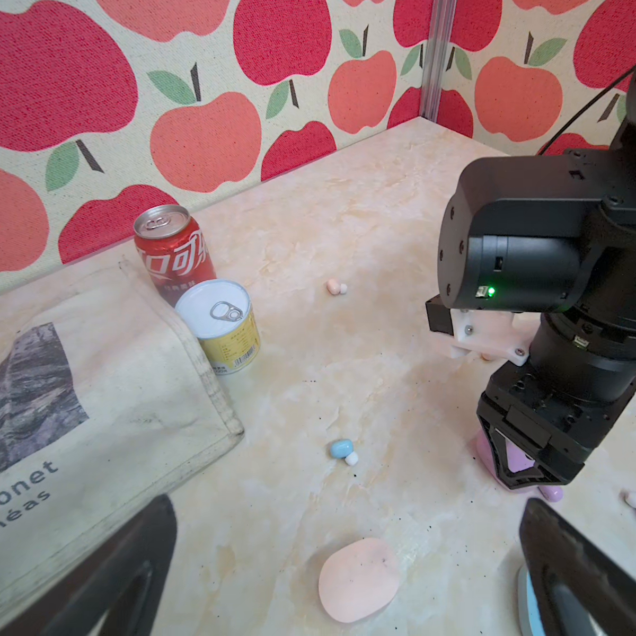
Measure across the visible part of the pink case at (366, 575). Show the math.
Actual size ~ 5.8 cm
Edge pixels: (320, 599), (396, 561)
Size in the image = sqrt((396 - 320)**2 + (599 - 561)**2) = 85 px
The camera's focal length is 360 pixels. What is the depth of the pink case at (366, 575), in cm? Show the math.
Distance from the camera = focal length * actual size / size in the image = 360 * 5.8 / 85 = 24.6 cm
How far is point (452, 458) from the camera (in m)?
0.326
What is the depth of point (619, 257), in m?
0.163
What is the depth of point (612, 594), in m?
0.064
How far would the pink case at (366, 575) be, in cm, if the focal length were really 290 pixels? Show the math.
Distance from the camera = focal length * actual size / size in the image = 290 * 5.8 / 85 = 19.8 cm
